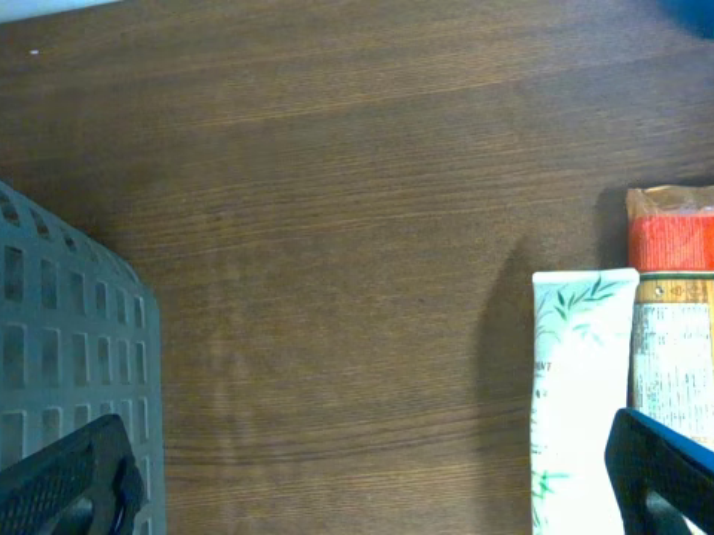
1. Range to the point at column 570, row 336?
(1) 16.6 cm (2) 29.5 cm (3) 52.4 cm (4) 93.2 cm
(2)
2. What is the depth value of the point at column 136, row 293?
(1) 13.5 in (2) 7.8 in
(1)
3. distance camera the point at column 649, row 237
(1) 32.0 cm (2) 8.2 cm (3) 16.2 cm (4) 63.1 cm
(1)
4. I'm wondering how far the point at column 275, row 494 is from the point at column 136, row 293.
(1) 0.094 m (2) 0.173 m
(2)
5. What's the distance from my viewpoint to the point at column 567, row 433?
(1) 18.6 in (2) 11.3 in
(2)
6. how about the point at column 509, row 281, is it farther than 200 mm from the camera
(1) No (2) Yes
(2)
